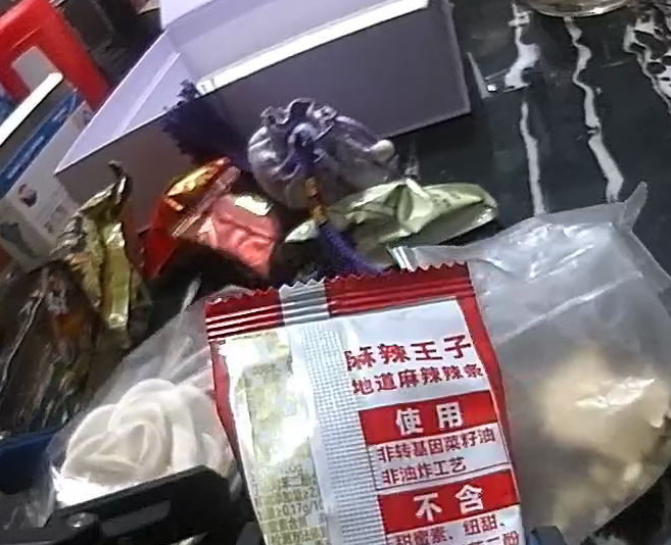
At what distance from the camera does the surface at (376, 369) appear?
A: 1.3 inches
B: 4.9 inches
C: 2.5 inches
B
Please report the distance between the lens and the surface at (508, 275).
A: 3.8 inches
B: 7.9 inches
C: 5.5 inches
D: 11.5 inches
C
For the surface at (91, 327) and the surface at (508, 353), whose distance to the camera is larger?
A: the surface at (508, 353)
B: the surface at (91, 327)
B
